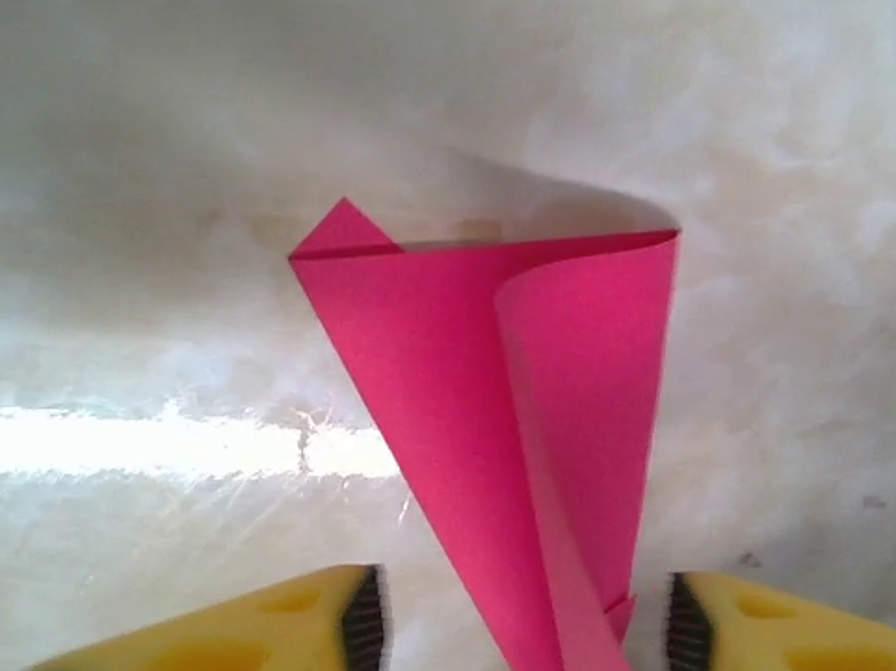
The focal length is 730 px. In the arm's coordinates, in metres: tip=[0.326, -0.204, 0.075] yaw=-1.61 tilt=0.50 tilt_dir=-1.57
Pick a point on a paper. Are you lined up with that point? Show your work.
Paper: at (502, 363)
Going straight down, the gripper lands at: (381, 404)
Error right in the image ≈ 0.024 m
Error up in the image ≈ 0.005 m
Image right, in the arm's axes = (cos(yaw), sin(yaw)) = (cos(-1.61), sin(-1.61)) = (-0.039, -0.999)
Image up, in the arm's axes = (-sin(yaw), cos(yaw)) = (0.999, -0.039)
Move = error right * image right + error up * image up = 0.024 * (-0.039, -0.999) + 0.005 * (0.999, -0.039) = (0.004, -0.024) m
New position = tip + move = (0.326, -0.204) + (0.004, -0.024) = (0.330, -0.228) m
Distance to move = sqrt(0.004^2 + (-0.024)^2) = 0.024 m
Lined up (within 0.02 m)? 0.024 >= 0.02, so no
